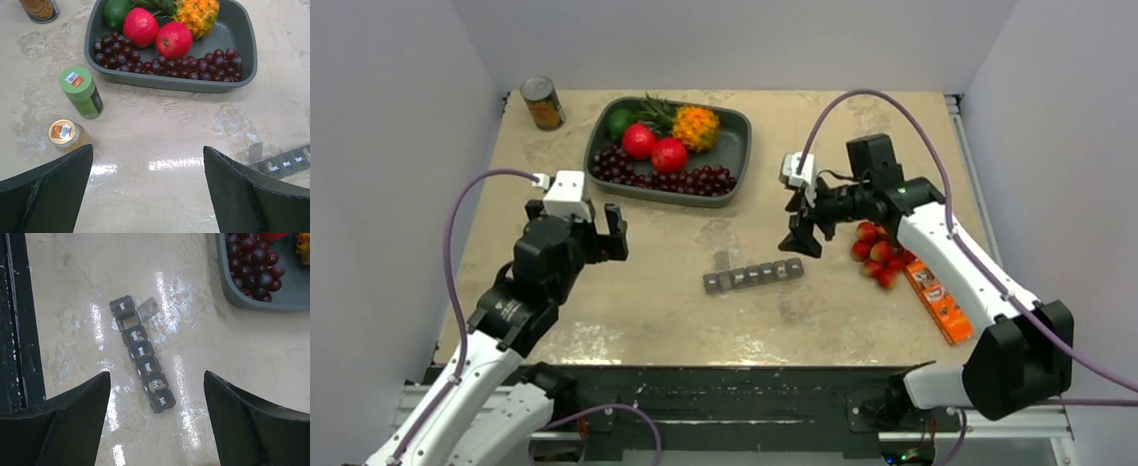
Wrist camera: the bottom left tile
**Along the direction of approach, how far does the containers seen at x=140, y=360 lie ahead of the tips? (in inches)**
4.2 inches

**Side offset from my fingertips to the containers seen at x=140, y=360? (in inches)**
Left: 1.1 inches

